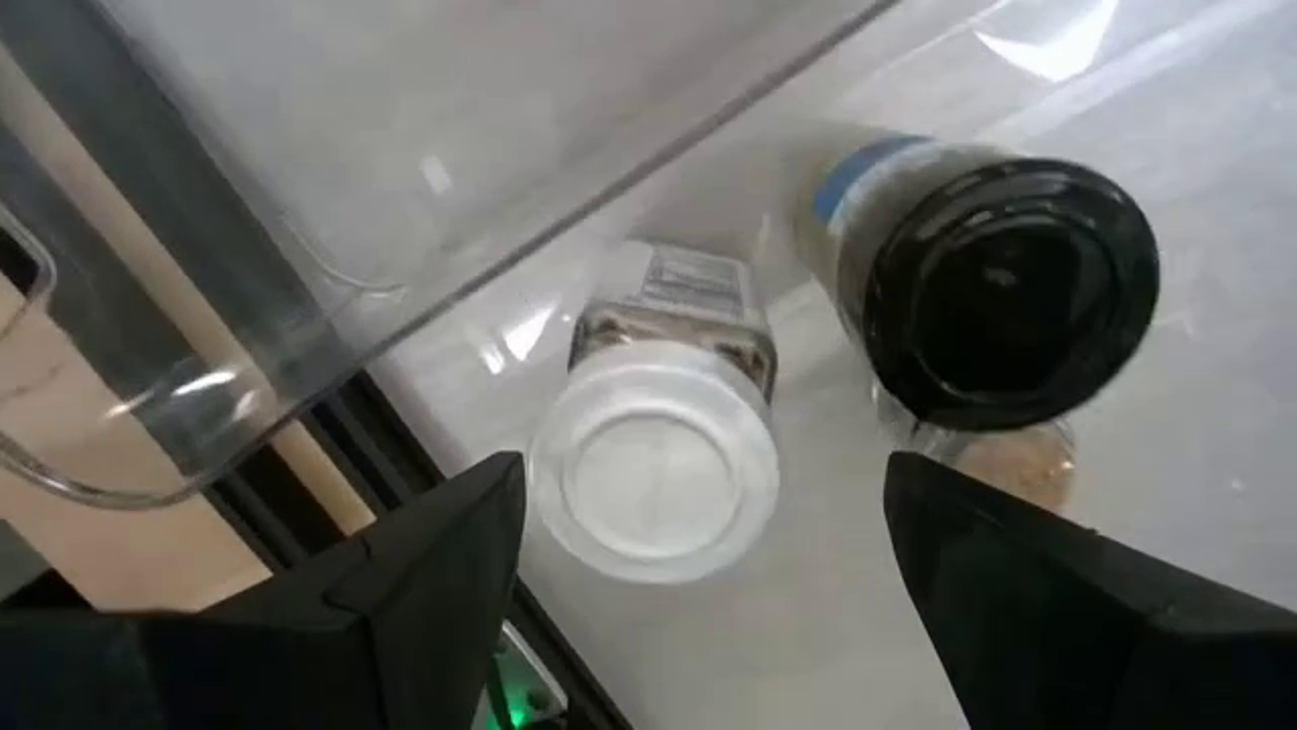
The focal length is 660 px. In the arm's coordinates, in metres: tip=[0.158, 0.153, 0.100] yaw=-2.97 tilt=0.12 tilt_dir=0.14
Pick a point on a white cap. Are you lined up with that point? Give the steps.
White cap: at (651, 457)
Where the gripper would land: (713, 485)
Error right in the image ≈ -0.010 m
Error up in the image ≈ 0.008 m
Image right, in the arm's axes = (cos(yaw), sin(yaw)) = (cos(-2.97), sin(-2.97)) = (-0.985, -0.171)
Image up, in the arm's axes = (-sin(yaw), cos(yaw)) = (0.171, -0.985)
Move = error right · image right + error up · image up = -0.010 · (-0.985, -0.171) + 0.008 · (0.171, -0.985) = (0.011, -0.006) m
Goal = tip + move = (0.158, 0.153) + (0.011, -0.006) = (0.169, 0.147) m
Length of the move = √(0.011² + (-0.006)²) = 0.013 m
Lined up (within 0.02 m)? 0.013 < 0.02, so yes
